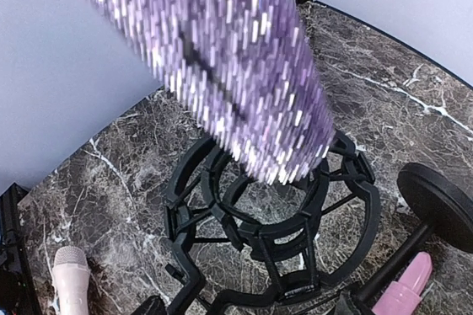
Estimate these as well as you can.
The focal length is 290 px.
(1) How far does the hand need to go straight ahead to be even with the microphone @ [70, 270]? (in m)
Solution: 0.132 m
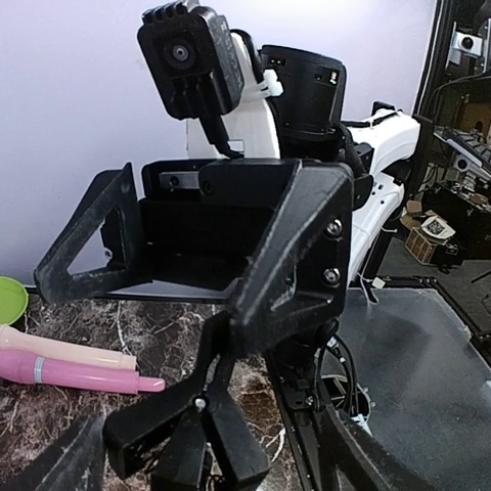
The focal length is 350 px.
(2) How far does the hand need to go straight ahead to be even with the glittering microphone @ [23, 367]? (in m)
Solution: 0.239 m
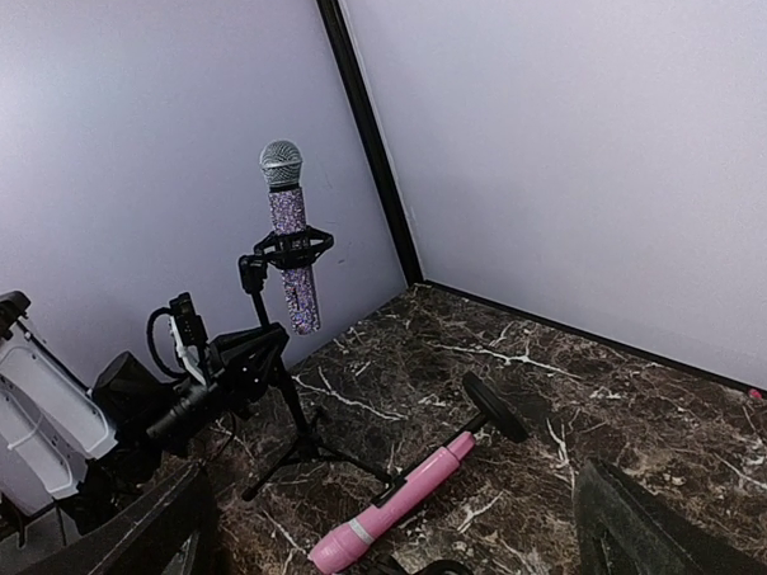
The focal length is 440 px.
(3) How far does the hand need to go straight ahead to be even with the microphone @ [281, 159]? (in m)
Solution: 0.387 m
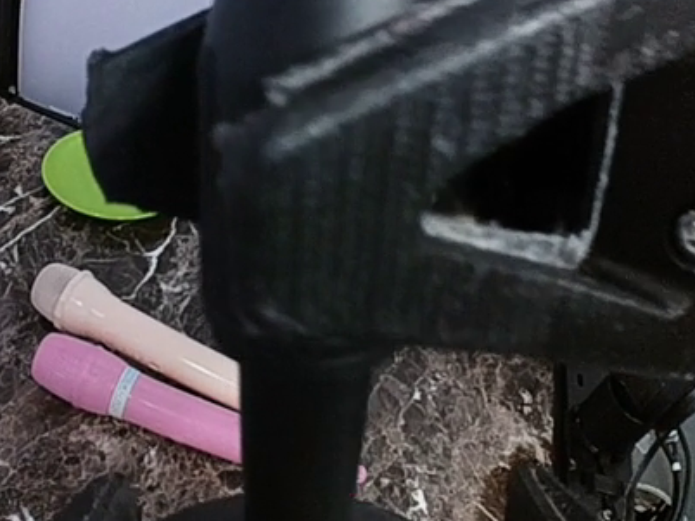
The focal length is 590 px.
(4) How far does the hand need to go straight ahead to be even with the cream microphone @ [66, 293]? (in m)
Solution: 0.270 m
